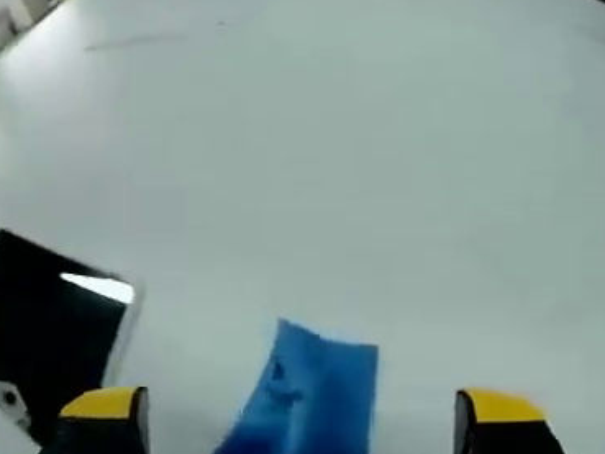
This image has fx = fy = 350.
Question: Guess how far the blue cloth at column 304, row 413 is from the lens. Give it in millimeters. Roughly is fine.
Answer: 171 mm.

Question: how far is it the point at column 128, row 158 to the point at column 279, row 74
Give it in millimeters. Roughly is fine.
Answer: 180 mm.

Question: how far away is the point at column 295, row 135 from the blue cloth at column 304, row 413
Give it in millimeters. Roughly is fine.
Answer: 225 mm.

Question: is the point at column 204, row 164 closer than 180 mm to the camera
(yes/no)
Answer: No.

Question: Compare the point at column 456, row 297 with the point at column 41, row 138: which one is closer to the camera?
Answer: The point at column 456, row 297.

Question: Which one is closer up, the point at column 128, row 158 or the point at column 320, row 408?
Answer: The point at column 320, row 408.

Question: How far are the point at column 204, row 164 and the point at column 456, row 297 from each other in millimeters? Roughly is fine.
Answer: 230 mm.

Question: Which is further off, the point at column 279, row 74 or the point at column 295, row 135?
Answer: The point at column 279, row 74.

